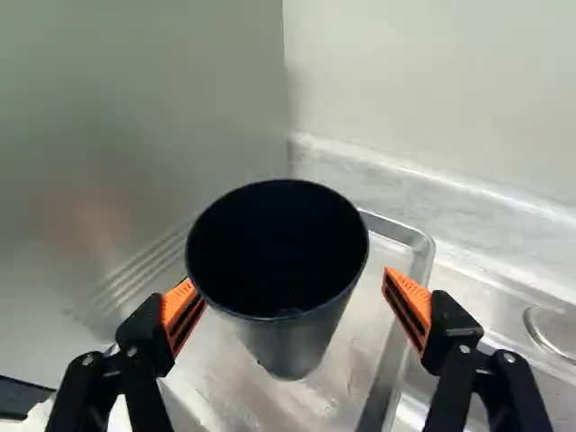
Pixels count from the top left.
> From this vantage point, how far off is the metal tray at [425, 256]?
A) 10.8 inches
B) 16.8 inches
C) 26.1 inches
A)
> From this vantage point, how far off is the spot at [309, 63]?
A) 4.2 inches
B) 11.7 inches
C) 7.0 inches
B)
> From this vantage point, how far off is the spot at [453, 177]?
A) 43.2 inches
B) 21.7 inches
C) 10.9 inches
C)
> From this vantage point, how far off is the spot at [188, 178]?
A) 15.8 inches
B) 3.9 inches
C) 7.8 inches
C)
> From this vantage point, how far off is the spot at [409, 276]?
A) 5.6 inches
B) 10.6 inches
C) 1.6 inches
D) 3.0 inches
B)
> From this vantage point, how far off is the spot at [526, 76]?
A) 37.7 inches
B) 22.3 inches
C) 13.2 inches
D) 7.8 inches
D)
